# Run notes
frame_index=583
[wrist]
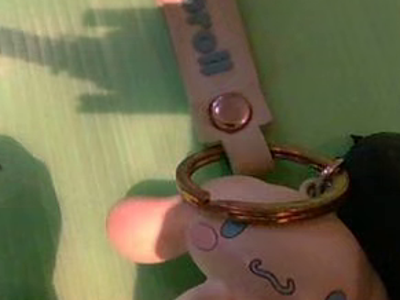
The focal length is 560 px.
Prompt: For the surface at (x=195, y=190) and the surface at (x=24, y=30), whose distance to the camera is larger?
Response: That's the surface at (x=24, y=30).

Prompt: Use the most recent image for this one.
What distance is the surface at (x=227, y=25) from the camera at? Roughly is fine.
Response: About 11 centimeters from the camera.

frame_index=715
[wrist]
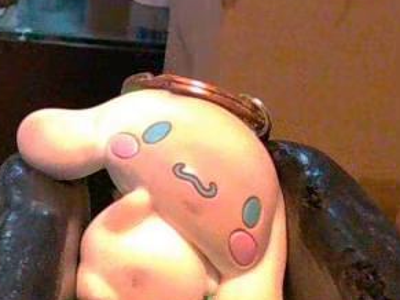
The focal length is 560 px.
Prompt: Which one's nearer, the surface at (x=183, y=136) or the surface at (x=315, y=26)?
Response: The surface at (x=183, y=136), by the look of it.

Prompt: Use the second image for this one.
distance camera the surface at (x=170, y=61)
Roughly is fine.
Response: 68 centimeters.

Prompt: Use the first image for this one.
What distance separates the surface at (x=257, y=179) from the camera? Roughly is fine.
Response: It's roughly 10 centimeters from the lens.

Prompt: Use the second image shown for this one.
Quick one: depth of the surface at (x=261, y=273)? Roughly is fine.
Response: 8 centimeters.

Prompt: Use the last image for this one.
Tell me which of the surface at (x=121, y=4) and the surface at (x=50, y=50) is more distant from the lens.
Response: That would be the surface at (x=121, y=4).

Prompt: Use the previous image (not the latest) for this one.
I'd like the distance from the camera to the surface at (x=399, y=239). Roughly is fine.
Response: 9 centimeters, roughly.

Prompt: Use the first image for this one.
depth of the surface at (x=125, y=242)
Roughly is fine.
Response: The depth is 10 centimeters.

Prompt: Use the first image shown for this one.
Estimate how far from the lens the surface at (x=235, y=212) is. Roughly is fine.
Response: It's roughly 8 centimeters from the lens.

